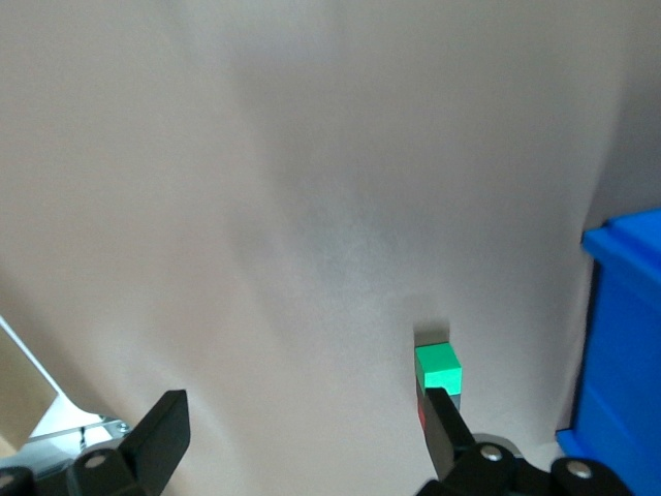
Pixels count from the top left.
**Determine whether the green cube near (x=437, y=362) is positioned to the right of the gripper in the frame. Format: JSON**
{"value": true}

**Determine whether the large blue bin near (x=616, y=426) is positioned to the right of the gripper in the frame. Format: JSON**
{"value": true}

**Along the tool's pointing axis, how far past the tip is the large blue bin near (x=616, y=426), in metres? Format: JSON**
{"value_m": 0.199}

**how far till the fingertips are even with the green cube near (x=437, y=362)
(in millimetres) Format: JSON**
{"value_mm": 200}

